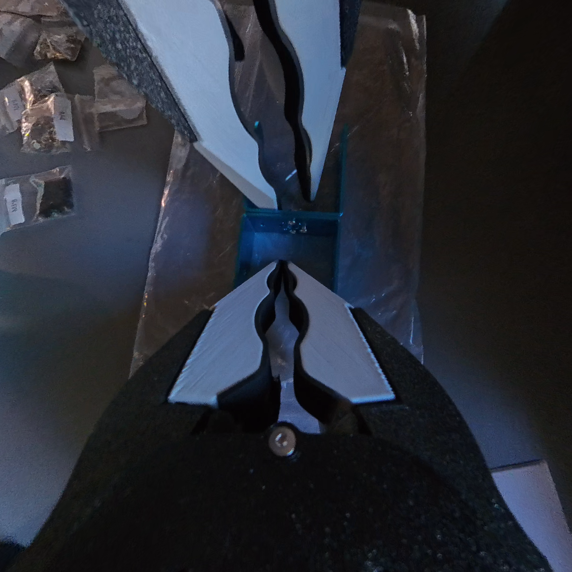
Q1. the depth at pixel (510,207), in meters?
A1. 0.152 meters

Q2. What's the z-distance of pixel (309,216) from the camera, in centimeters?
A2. 13.7 centimeters

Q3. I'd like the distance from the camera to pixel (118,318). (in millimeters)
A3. 159 millimeters

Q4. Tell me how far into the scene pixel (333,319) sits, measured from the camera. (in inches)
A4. 3.6 inches

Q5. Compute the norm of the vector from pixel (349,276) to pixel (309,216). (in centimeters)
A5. 4.6 centimeters

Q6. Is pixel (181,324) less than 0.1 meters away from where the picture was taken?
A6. No

